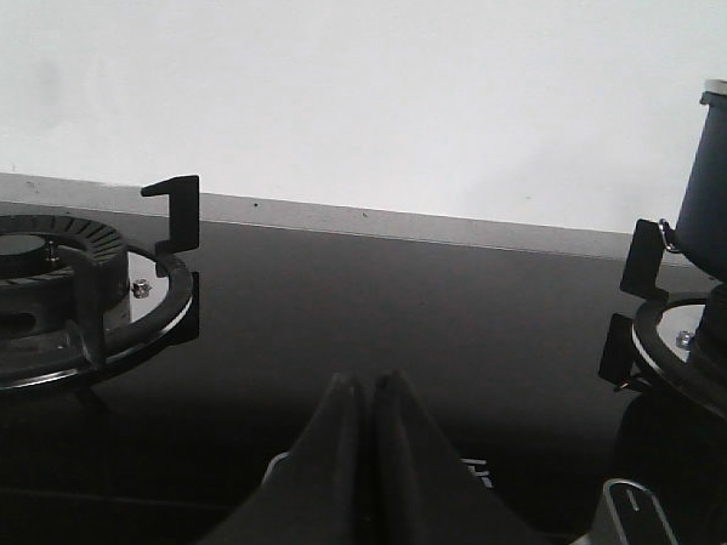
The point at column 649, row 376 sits 0.327 m from the camera.
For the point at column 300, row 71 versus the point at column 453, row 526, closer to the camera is the point at column 453, row 526.
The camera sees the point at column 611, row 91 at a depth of 0.532 m.
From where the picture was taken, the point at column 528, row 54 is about 0.521 m away.
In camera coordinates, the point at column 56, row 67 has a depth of 0.536 m.
